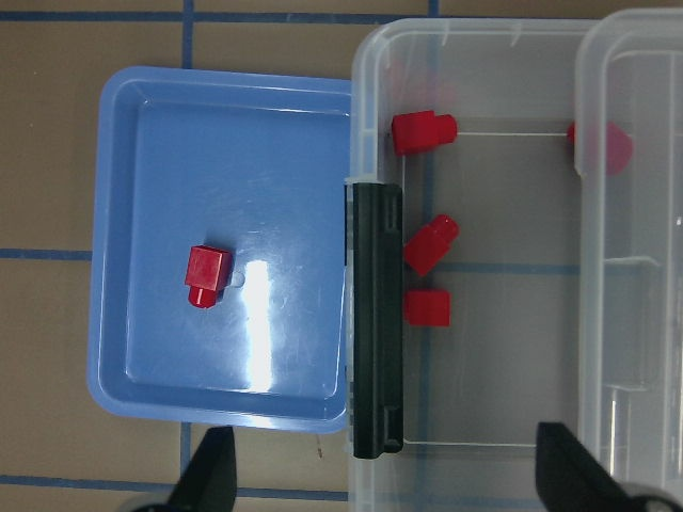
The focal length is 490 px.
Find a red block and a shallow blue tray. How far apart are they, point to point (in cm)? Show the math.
Red block: at (425, 306), depth ≈ 42.3 cm
Shallow blue tray: at (228, 160), depth ≈ 45.4 cm
Offset in the image plane ≈ 21.9 cm
Depth offset = 45.4 − 42.3 = 3.1 cm
Straight-line distance = √(offset in the image plane² + depth offset²) = √(21.9² + 3.1²) = 22.1 cm
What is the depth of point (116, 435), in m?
0.49
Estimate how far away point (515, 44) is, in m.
0.30
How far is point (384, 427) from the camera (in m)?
0.27
